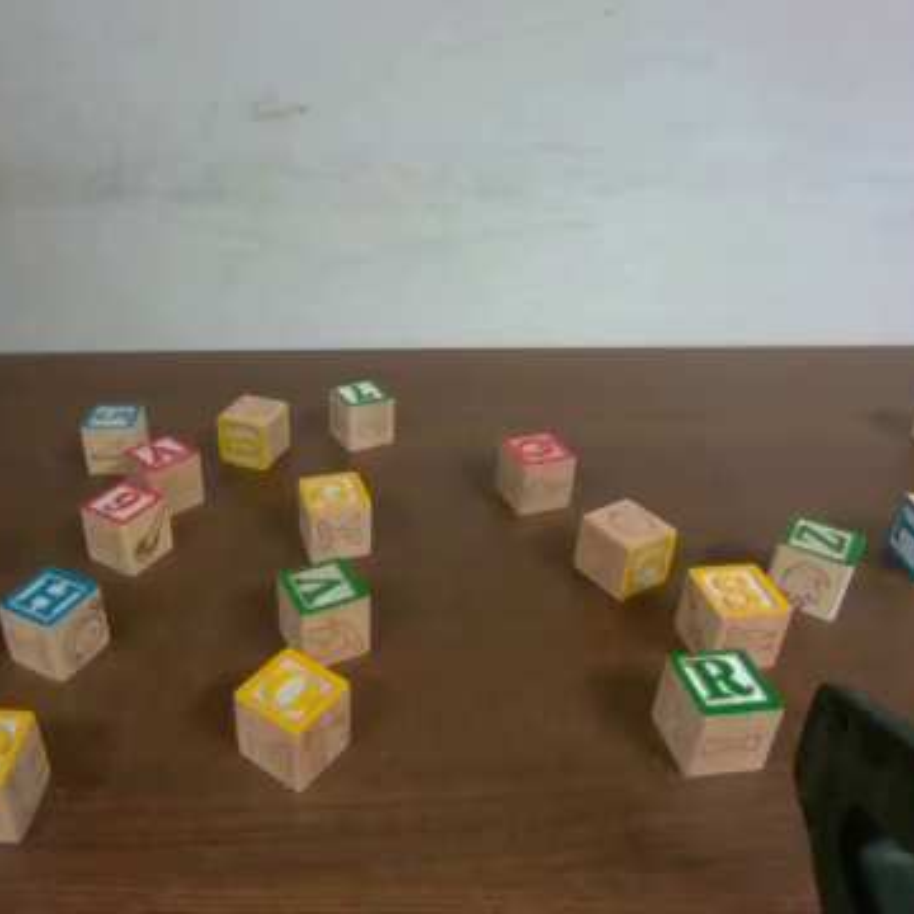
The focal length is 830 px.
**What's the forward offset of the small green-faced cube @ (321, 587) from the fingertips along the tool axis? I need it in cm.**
21.0 centimeters.

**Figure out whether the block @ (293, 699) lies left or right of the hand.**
Left.

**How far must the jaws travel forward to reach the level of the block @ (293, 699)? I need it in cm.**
15.1 centimeters.

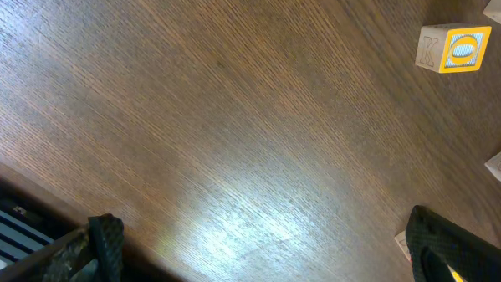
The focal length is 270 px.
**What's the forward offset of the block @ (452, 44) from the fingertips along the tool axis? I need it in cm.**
12.4 centimeters.

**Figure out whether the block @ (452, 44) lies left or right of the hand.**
Right.

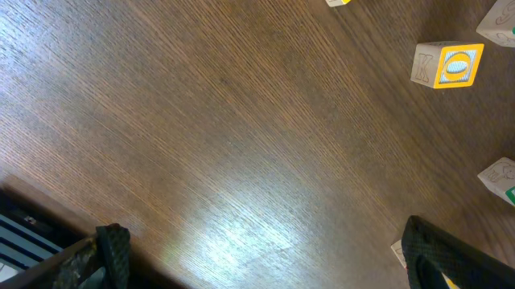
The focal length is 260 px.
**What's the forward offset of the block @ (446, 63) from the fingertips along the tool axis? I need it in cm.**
12.4 centimeters.

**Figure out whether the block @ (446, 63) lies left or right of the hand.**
Right.

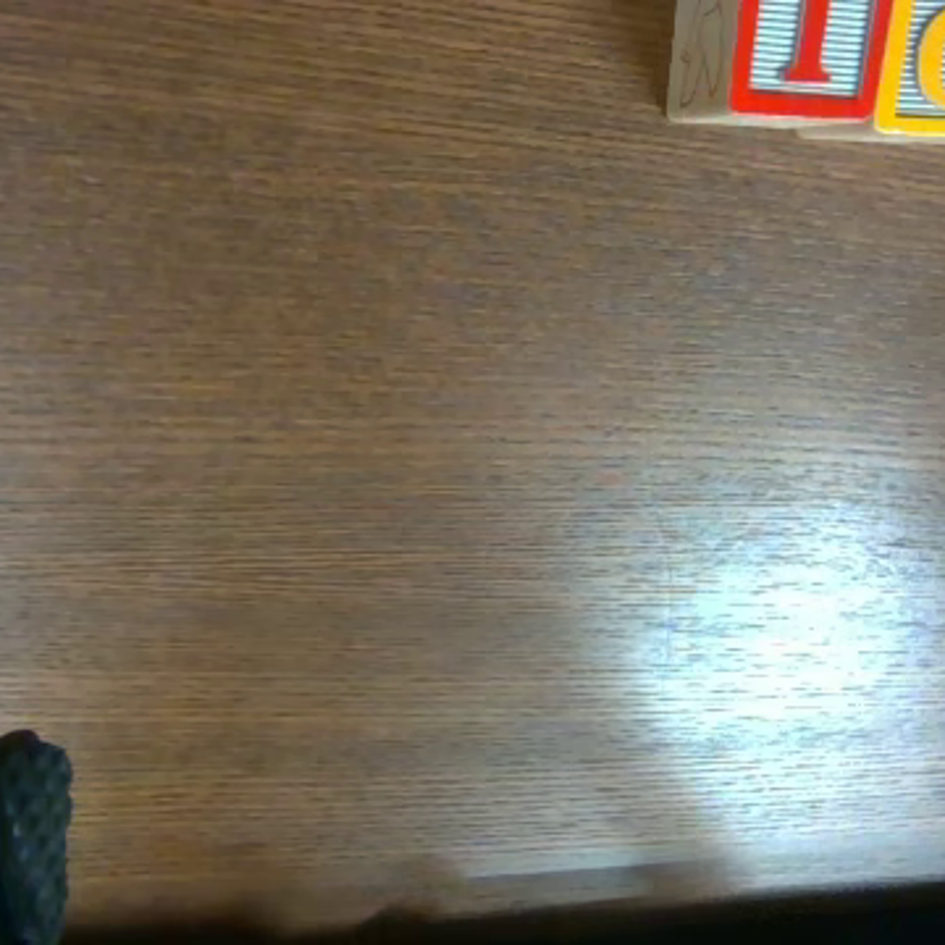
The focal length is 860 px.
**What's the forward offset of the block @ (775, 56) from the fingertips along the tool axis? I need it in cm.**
10.3 centimeters.

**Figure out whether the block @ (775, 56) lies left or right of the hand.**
Right.

